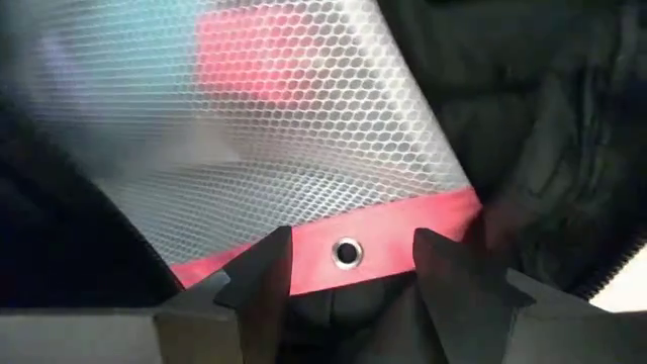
Q1. The surface at (568, 175): less than 0.23 meters from camera?
A1. Yes

Q2. what's the real distance the surface at (568, 175) to the surface at (432, 250)
A2. 0.062 meters

Q3. Could you work out the distance between the surface at (425, 190) and the surface at (412, 146)?
A3. 0.018 meters

Q4. How far is the surface at (432, 250) from where the picture was taken?
A4. 0.090 meters

Q5. Which one is closer to the lens, the surface at (268, 308) or the surface at (425, 190), in this image?
A5. The surface at (268, 308)

Q6. The surface at (268, 308) and the surface at (295, 50): distance?
A6. 0.079 meters

Q7. Judge whether the surface at (412, 146) lies more than 0.05 meters away from the camera.
A7. Yes

Q8. Looking at this photo, what's the depth of the surface at (295, 50)?
A8. 0.107 meters

